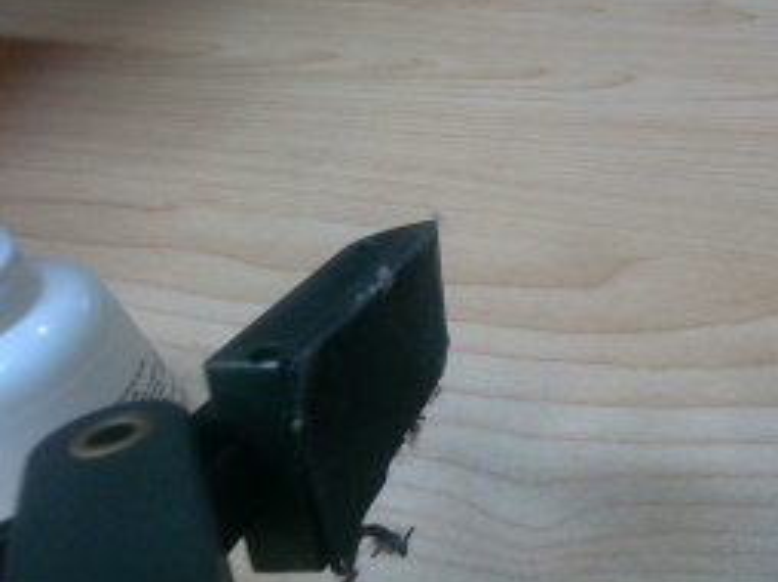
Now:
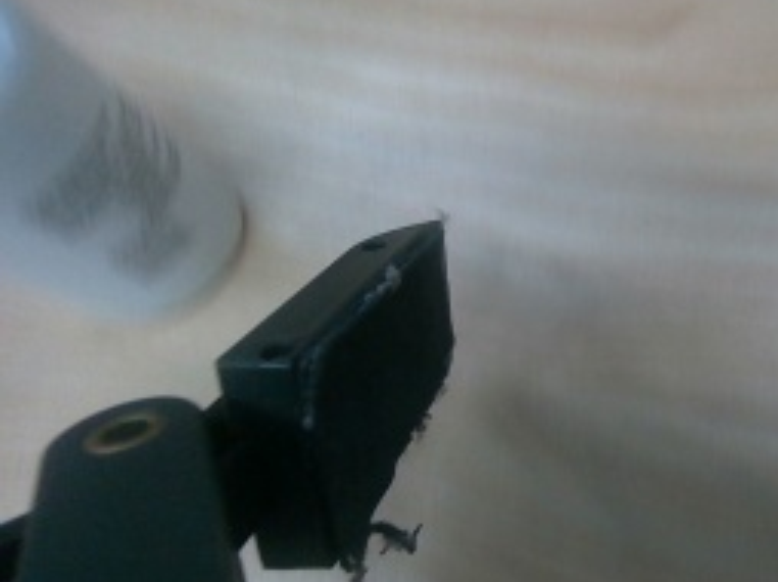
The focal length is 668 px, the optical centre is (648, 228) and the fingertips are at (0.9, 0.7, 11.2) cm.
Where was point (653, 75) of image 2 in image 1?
[600, 313]
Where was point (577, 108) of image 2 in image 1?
[536, 347]
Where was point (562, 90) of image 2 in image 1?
[523, 332]
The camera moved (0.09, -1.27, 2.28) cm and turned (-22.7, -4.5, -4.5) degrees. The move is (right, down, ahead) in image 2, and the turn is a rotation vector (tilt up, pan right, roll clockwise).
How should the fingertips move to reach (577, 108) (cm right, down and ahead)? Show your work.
In image 1: (536, 347)
Lens distortion: small
Without the rotation = (536, 347) rotated by (22.7, 4.5, 4.5) degrees = (591, 72)
Disparity in y = 72 − 108 = -36 px
Pixels from centre = 72 − 228 = -156 px
Depth = (focal length × move down − pixels from centre × move ahead) ÷ disparity = (668 × (-1.27) − (-156) × 2.28) ÷ (-36) = (-848.36 − (-355.68)) ÷ (-36) = -492.68 ÷ (-36) = 13.7 cm
Right of the camera = (x − centre x) × depth ÷ focal length = (577 − 648) × 13.7 ÷ 668 = -1.5 cm
Down from the camera = (y − centre y) × depth ÷ focal length = (108 − 228) × 13.7 ÷ 668 = -2.5 cm
From the fingertips = (right, down, depth) − fingertips = (-1.5, -2.5, 13.7) − (0.9, 0.7, 11.2) = (-2.4, -3.2, 2.5) cm
Would closing now pinch that exact spot? no
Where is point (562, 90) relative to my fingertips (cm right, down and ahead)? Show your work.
In image 1: (523, 332)
Lens distortion: small
Without the rotation = (523, 332) rotated by (22.7, 4.5, 4.5) degrees = (578, 55)
Disparity in y = 55 − 90 = -35 px
Pixels from centre = 55 − 228 = -173 px
Depth = (focal length × move down − pixels from centre × move ahead) ÷ disparity = (668 × (-1.27) − (-173) × 2.28) ÷ (-35) = (-848.36 − (-394.44)) ÷ (-35) = -453.92 ÷ (-35) = 13.0 cm
Right of the camera = (x − centre x) × depth ÷ focal length = (562 − 648) × 13.0 ÷ 668 = -1.7 cm
Down from the camera = (y − centre y) × depth ÷ focal length = (90 − 228) × 13.0 ÷ 668 = -2.7 cm
From the fingertips = (right, down, depth) − fingertips = (-1.7, -2.7, 13.0) − (0.9, 0.7, 11.2) = (-2.6, -3.4, 1.8) cm
Would closing now pinch that exact spot? no
